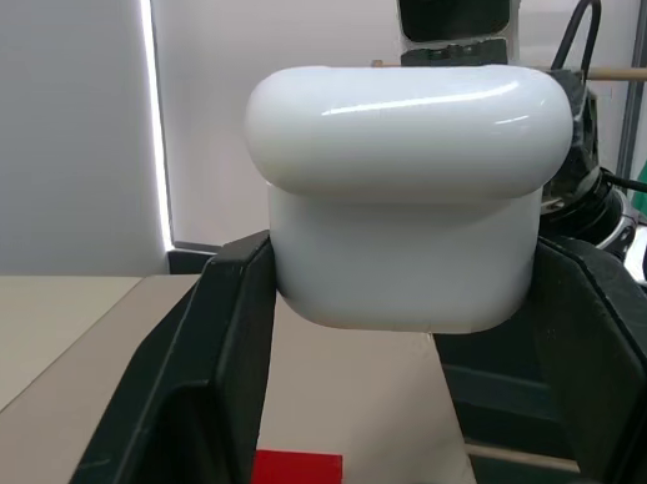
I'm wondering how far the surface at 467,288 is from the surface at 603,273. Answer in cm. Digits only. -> 2.3
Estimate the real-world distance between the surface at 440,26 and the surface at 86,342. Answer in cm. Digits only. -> 50.4
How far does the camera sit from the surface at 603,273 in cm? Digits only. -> 7.3
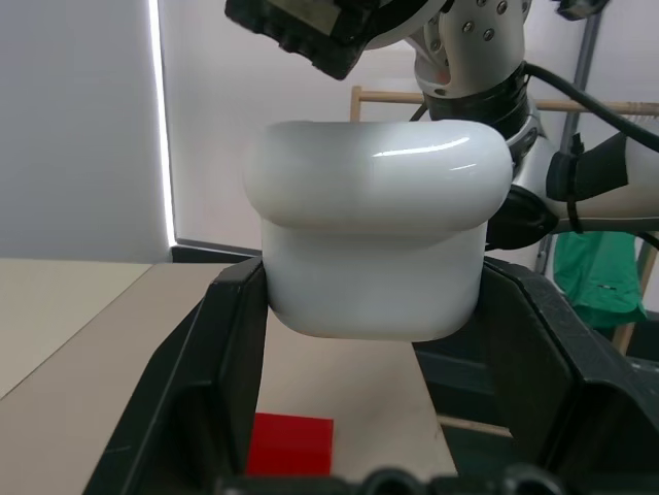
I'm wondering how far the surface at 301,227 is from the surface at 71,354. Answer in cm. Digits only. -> 45.1
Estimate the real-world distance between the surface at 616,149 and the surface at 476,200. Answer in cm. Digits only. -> 24.2
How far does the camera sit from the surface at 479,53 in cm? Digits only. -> 21.1
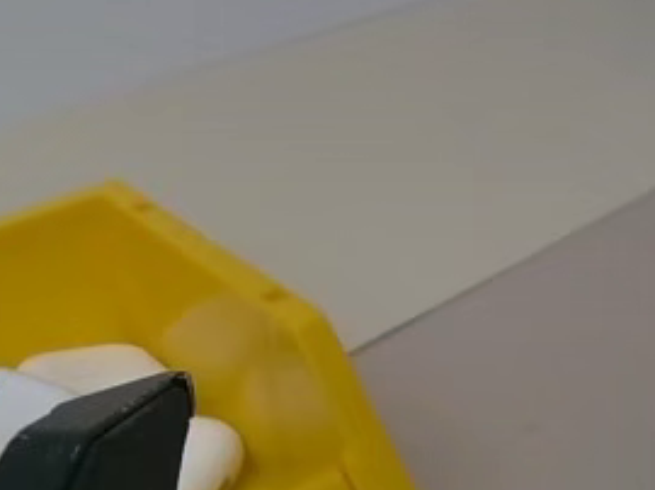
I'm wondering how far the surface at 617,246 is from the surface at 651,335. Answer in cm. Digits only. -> 7.8
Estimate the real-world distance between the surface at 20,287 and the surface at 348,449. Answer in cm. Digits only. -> 14.0
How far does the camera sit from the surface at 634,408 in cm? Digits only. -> 30.4
